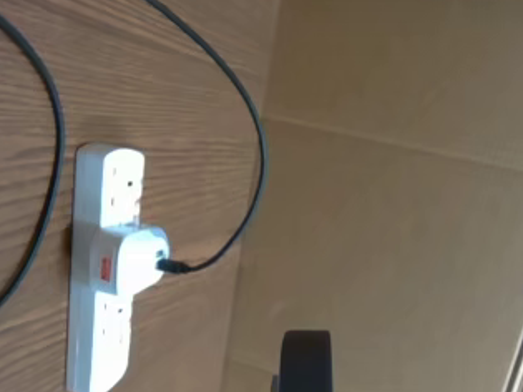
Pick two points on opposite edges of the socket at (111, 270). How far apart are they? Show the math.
True size ≈ 6.6 cm
Edges: (72, 269), (161, 273)
Apparent size = √((161 − 72)² + (273 − 269)²) = 89 px
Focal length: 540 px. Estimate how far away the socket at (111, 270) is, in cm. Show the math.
Depth = focal length × true size / apparent size = 540 × 6.6 / 89 = 40.0 cm
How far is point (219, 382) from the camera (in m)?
0.86
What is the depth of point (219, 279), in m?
0.75
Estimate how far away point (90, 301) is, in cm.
41.3
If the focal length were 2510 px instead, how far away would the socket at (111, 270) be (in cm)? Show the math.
Depth = focal length × true size / apparent size = 2510 × 6.6 / 89 = 186.1 cm
